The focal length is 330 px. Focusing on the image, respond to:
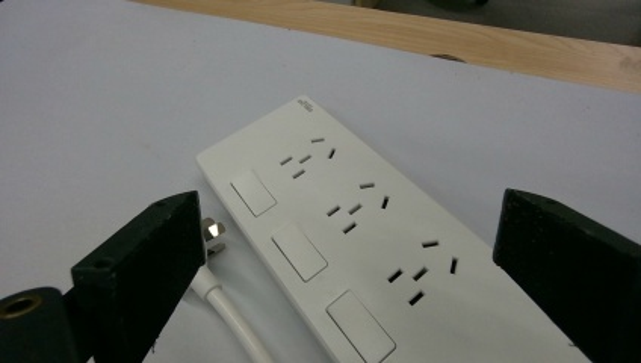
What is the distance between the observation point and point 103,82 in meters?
0.301

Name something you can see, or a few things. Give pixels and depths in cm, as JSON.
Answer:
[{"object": "strip", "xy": [356, 227], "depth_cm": 16.0}]

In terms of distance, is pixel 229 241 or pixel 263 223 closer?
pixel 263 223

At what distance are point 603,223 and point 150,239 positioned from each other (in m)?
0.216

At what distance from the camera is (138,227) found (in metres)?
0.073

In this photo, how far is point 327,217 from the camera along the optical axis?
0.165 metres

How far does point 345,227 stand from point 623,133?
0.637 ft

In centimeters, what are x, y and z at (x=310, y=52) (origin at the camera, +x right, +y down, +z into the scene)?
(-0.8, -11.5, 29.4)

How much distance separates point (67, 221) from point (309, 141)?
0.543ft

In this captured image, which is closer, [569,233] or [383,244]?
[569,233]

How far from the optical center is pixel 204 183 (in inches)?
8.60

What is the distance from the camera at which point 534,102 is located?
0.232 m

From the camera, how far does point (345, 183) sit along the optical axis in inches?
6.93

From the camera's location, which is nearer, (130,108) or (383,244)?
(383,244)

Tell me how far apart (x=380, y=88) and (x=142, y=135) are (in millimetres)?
187

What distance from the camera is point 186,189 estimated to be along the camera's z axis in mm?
217

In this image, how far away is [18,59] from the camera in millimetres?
341

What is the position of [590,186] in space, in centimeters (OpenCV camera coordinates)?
(15.6, 0.3, 18.9)
